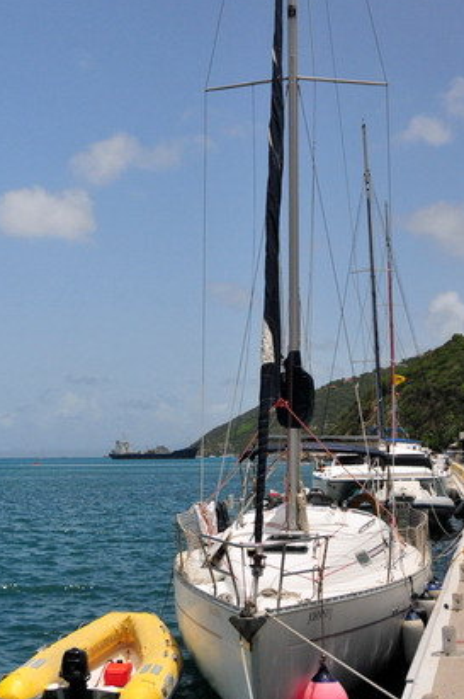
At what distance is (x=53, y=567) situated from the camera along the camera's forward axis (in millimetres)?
30101

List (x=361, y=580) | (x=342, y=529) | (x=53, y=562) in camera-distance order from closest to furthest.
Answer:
(x=361, y=580)
(x=342, y=529)
(x=53, y=562)

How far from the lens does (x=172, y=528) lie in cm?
4590

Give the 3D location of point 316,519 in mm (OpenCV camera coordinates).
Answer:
(1686, 3398, 19219)

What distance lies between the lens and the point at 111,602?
23211 millimetres

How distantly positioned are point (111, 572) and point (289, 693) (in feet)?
55.2

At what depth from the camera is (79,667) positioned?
45.7 ft

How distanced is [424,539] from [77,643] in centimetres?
789

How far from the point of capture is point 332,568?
1536 centimetres

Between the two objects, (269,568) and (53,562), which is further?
(53,562)

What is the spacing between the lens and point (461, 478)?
55.5 metres

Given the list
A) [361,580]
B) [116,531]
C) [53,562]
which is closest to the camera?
[361,580]

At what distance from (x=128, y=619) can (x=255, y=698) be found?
5.23 meters

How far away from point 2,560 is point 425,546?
17.3 m

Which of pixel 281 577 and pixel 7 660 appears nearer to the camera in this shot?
pixel 281 577

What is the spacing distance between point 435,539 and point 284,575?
82.5 ft

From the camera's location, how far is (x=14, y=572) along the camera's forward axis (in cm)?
2902

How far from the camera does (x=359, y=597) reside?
552 inches

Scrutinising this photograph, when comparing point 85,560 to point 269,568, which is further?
point 85,560

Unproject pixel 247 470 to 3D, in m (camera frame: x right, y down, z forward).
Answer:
(0.31, 2.60, 20.51)

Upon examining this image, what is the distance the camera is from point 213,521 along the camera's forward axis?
18862 mm

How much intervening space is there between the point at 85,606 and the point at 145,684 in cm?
948

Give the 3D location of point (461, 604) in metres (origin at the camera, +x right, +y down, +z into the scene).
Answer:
(3.75, 4.17, 15.99)
